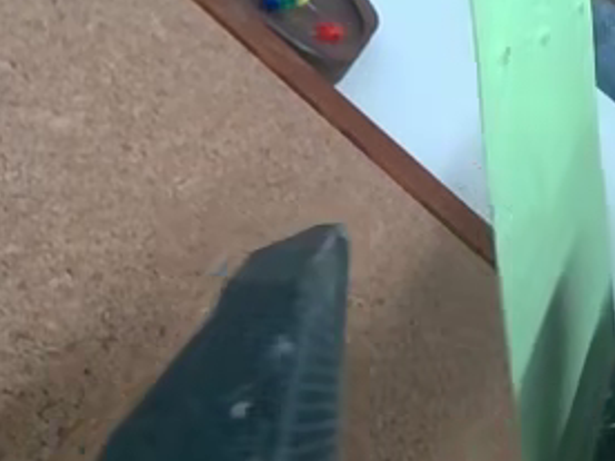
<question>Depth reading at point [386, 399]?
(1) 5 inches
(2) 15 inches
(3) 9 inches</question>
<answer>(3)</answer>
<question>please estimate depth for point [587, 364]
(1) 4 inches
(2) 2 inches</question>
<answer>(1)</answer>
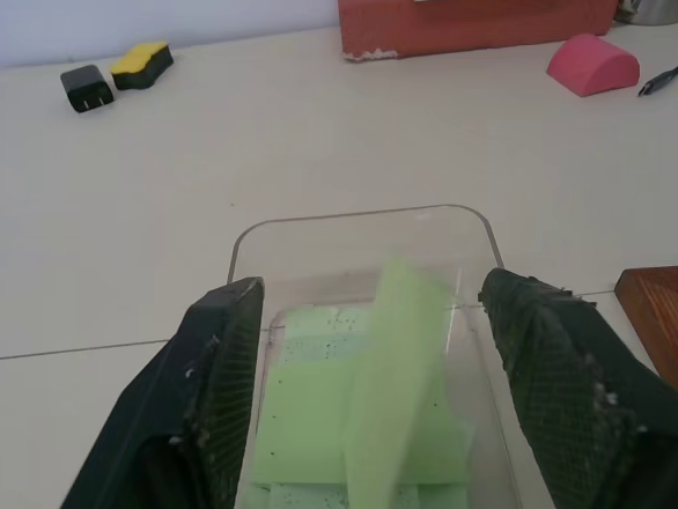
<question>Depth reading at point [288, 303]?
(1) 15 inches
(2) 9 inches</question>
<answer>(2)</answer>
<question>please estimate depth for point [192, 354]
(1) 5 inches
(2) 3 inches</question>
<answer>(2)</answer>
